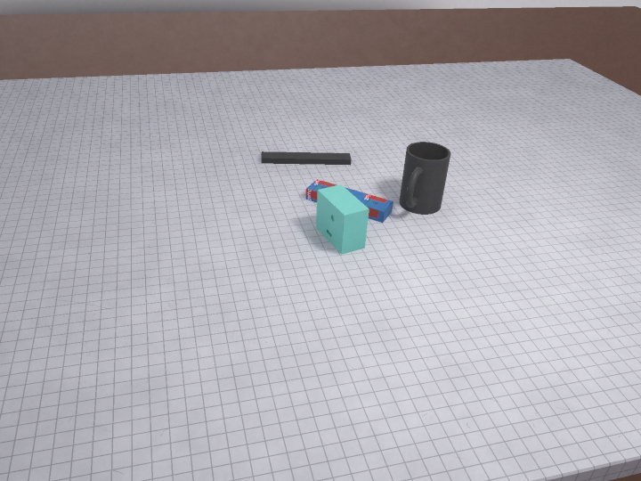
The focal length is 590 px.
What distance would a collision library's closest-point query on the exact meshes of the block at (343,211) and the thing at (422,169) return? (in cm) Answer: 8.8
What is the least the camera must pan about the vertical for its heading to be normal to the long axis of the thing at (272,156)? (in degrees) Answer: 3
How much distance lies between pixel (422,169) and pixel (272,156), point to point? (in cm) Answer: 28.8
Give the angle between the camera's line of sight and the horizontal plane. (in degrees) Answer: 34
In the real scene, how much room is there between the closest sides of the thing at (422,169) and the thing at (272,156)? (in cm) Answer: 13.1
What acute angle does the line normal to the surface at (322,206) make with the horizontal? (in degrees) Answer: 0
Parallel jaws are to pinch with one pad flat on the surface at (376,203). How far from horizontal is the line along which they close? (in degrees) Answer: 89
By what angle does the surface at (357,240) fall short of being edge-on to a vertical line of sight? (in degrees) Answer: 0
